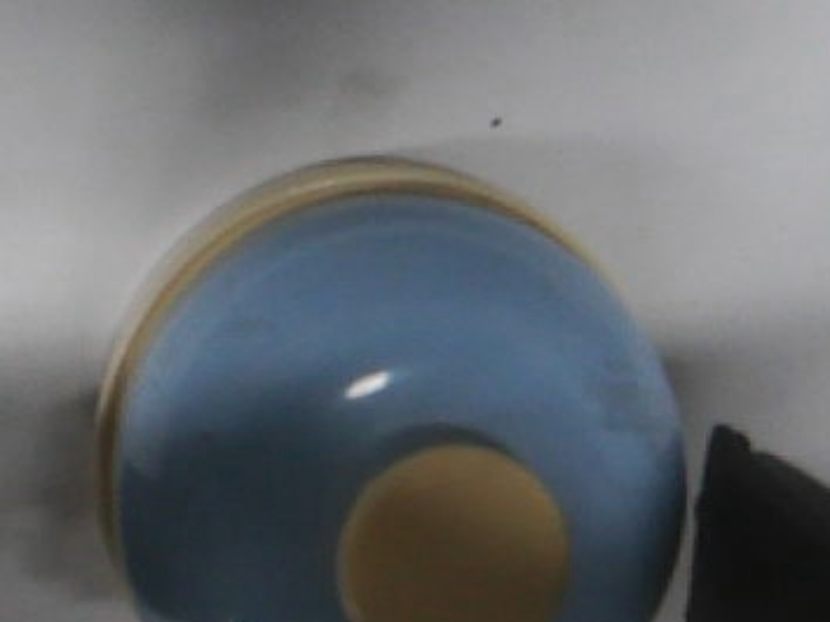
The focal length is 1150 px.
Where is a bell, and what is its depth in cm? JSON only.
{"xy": [397, 496], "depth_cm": 9.7}
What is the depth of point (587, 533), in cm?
10.4
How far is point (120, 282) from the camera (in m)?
0.135
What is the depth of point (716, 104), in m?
0.141
